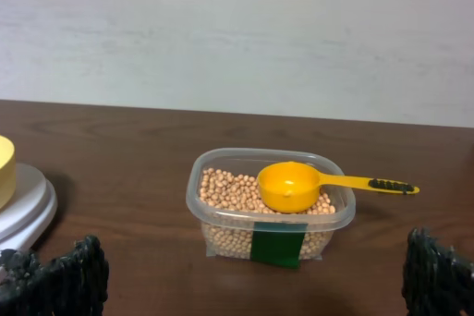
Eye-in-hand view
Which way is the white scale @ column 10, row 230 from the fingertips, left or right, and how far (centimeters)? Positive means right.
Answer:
-22.1
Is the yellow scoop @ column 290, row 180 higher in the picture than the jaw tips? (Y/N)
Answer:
Y
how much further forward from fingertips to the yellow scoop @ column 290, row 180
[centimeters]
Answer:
19.4
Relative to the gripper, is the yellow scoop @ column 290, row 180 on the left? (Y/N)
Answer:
N
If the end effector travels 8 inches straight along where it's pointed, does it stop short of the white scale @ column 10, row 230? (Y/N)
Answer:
N
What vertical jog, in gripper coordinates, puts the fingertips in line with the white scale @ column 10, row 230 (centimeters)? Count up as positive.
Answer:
-10.2
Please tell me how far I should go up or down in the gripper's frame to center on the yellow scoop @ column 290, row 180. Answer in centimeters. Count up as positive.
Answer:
-7.3
